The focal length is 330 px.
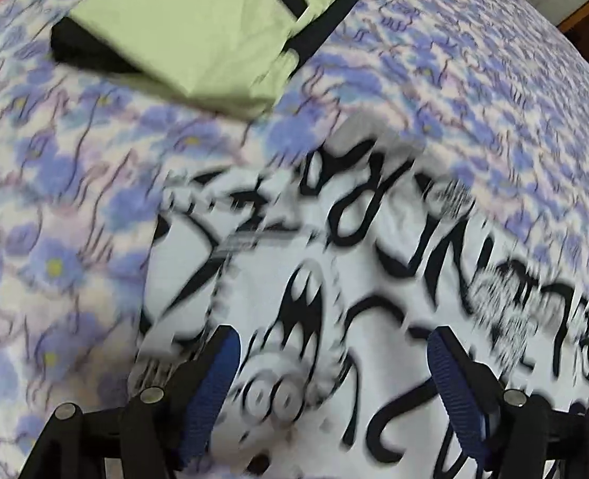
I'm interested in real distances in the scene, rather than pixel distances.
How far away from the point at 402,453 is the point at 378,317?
0.121m

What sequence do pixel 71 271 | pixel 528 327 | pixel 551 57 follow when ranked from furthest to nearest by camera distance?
pixel 551 57
pixel 528 327
pixel 71 271

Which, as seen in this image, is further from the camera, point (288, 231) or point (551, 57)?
point (551, 57)

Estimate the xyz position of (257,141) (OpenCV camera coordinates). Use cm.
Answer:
(-3.4, -8.7, 28.2)

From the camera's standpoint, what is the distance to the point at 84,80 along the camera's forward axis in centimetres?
24.6

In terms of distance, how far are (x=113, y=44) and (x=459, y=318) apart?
16.01 inches

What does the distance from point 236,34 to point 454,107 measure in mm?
283

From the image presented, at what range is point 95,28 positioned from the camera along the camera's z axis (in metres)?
0.219

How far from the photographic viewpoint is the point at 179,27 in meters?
0.251

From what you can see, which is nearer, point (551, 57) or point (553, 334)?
point (553, 334)

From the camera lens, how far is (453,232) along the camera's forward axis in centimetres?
27.1

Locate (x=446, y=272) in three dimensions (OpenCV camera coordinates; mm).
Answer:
(133, 29, 263)

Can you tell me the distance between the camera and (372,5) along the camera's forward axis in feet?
1.314

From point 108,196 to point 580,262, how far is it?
1.956 feet

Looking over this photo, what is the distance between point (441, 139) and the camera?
334 mm

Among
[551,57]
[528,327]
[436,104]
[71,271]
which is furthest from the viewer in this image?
[551,57]

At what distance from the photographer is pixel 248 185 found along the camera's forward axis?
262 millimetres

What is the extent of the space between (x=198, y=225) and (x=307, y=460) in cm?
19.9

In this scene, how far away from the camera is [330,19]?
31.9 cm

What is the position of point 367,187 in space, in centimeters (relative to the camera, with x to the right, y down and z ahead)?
(6.0, -4.3, 26.3)

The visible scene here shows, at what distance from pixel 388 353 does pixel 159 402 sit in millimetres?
202

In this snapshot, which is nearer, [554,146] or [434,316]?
[434,316]

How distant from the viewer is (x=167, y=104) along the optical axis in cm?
27.1
